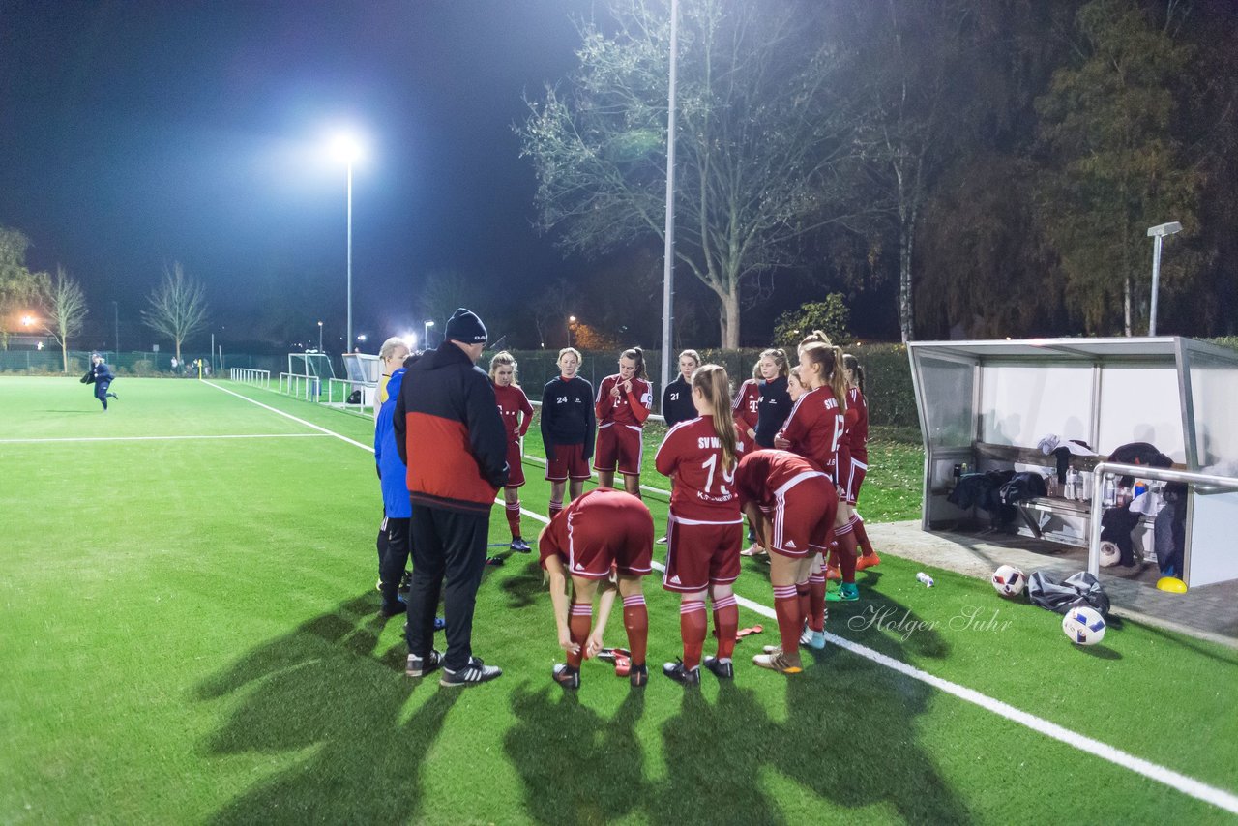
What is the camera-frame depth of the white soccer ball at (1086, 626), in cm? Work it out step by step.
Edge pixels: (1061, 626), (1106, 626)
Actual size across the line of sight ≈ 29.8 cm
Size in the image = 1106 − 1061 = 45 px
Focal length ≈ 730 px
Distance from the camera = focal length × actual size ÷ size in the image = 730 × 29.8 ÷ 45 = 483.4 cm
